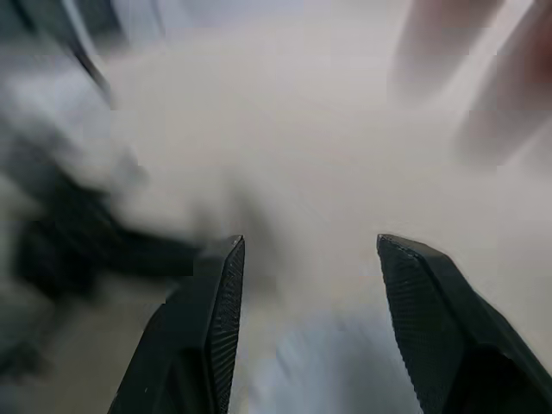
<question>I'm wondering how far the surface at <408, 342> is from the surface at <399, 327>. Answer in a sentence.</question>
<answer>Between the surface at <399, 327> and the surface at <408, 342>, the distance is 0.6 cm.</answer>
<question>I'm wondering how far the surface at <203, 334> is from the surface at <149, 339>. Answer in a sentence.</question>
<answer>Between the surface at <149, 339> and the surface at <203, 334>, the distance is 1.0 cm.</answer>
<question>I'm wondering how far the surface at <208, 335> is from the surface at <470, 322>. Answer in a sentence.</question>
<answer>Between the surface at <470, 322> and the surface at <208, 335>, the distance is 4.8 cm.</answer>
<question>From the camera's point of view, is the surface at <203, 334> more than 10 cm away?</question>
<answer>no</answer>
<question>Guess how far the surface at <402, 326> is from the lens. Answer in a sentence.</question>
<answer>The estimated depth of the surface at <402, 326> from the camera is 8.5 cm.</answer>
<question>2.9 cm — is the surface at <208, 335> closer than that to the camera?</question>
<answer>no</answer>
